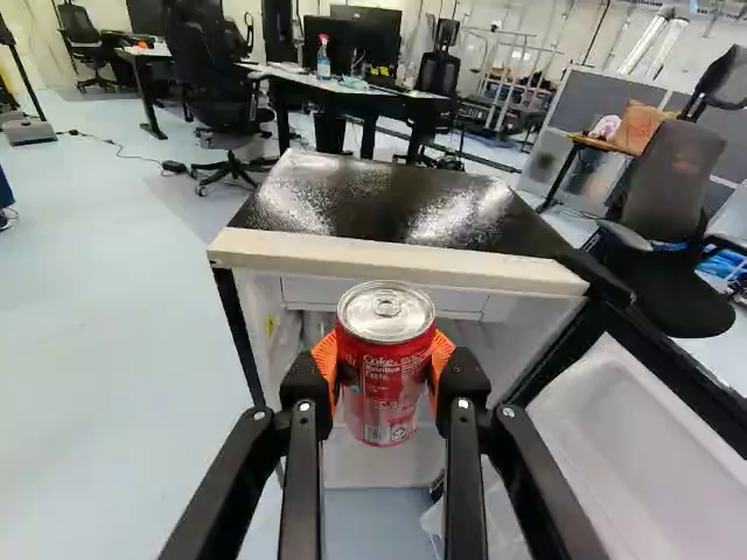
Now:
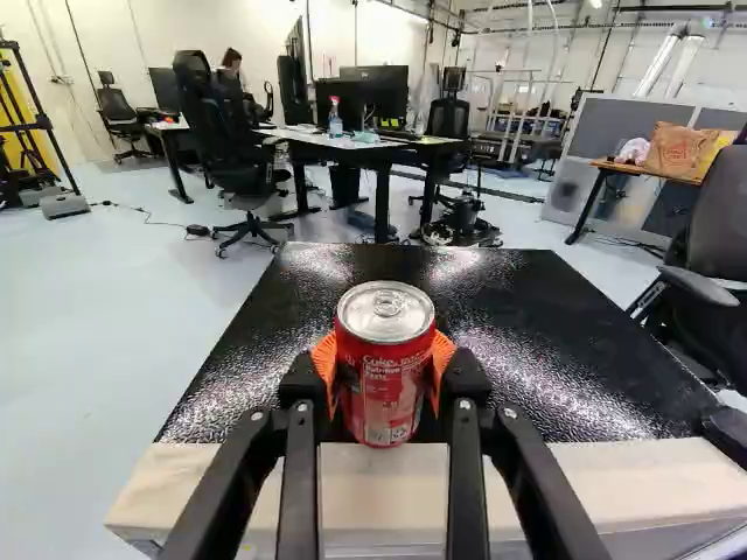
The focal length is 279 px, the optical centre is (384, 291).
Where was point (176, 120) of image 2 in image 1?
[151, 46]
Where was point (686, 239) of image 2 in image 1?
[624, 200]
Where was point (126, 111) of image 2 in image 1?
[90, 33]
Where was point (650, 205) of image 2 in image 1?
[615, 182]
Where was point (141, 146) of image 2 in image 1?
[107, 74]
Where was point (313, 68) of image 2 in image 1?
[299, 2]
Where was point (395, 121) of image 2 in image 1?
[385, 70]
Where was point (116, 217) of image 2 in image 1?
[85, 147]
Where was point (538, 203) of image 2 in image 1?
[517, 173]
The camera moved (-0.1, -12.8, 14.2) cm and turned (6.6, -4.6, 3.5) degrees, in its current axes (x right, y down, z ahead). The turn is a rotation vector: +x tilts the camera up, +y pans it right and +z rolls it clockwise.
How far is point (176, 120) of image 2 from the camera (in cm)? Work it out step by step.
Match in image 1: (151, 46)
Lens distortion: too large to triangulate
Depth by eye ≈ 252.7 cm
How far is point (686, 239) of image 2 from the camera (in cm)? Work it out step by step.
Match in image 1: (624, 200)
Lens distortion: too large to triangulate
Depth by eye ≈ 92.5 cm
